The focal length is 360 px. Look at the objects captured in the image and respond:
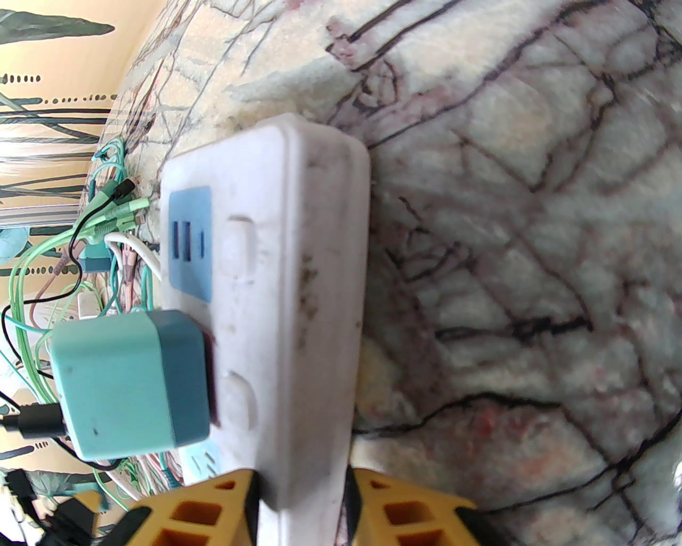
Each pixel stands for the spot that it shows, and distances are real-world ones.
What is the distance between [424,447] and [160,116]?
236mm

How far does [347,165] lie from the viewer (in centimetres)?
7.8

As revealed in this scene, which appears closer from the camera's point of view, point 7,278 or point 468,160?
point 468,160

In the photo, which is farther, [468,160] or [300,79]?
[300,79]

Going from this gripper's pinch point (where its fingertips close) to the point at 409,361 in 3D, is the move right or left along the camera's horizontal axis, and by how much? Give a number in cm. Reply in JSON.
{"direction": "right", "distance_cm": 2.4}

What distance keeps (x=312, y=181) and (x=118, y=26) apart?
13.78 inches

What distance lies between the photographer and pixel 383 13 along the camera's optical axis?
79 millimetres

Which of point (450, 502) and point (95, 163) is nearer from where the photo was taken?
point (450, 502)

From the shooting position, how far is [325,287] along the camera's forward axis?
0.261 ft

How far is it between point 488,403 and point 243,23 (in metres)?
0.173

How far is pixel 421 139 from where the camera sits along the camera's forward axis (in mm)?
79

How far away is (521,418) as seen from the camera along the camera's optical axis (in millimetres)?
65

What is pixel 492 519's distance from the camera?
0.222ft

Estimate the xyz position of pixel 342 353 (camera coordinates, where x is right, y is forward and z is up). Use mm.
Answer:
(8, 86, -19)

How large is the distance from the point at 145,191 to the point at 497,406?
247 millimetres

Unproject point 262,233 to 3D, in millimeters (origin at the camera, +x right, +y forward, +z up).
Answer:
(-10, 76, 9)

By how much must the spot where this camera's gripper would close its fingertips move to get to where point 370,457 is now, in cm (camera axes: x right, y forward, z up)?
(1.7, 0.9, -0.7)

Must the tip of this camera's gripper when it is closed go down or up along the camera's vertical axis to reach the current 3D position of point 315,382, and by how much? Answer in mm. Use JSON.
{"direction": "up", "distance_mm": 24}

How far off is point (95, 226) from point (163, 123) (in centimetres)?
9.0

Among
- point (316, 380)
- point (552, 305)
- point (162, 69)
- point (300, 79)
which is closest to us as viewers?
point (552, 305)

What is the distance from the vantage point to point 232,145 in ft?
0.273

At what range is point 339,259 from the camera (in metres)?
0.081

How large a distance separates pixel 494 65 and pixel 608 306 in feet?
0.187

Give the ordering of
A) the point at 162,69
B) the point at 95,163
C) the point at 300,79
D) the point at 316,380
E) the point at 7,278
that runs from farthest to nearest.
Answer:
the point at 7,278 > the point at 95,163 > the point at 162,69 > the point at 300,79 > the point at 316,380

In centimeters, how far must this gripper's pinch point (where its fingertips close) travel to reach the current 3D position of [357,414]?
1.9

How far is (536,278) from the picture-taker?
0.062 meters

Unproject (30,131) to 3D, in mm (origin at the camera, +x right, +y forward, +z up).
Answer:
(-393, 347, 204)
